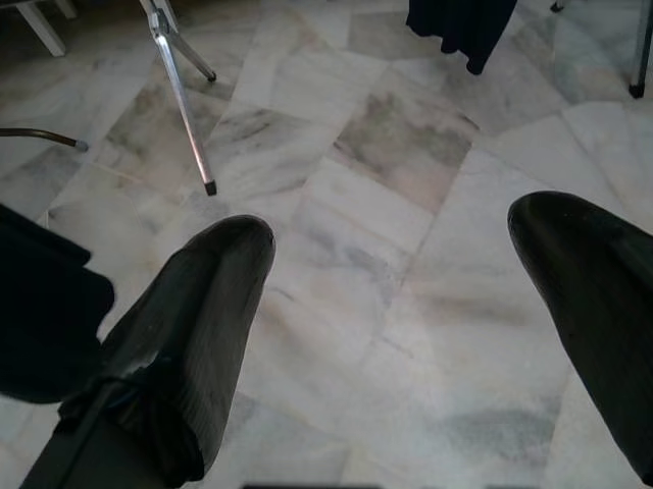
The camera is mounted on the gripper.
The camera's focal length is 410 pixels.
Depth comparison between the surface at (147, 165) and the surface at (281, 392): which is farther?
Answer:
The surface at (147, 165).
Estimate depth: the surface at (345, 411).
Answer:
70.8 centimetres.
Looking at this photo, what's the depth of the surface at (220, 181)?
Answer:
98.9 centimetres.
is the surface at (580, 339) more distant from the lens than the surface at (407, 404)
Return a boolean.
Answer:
False
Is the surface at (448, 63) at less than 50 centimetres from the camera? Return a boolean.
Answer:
False
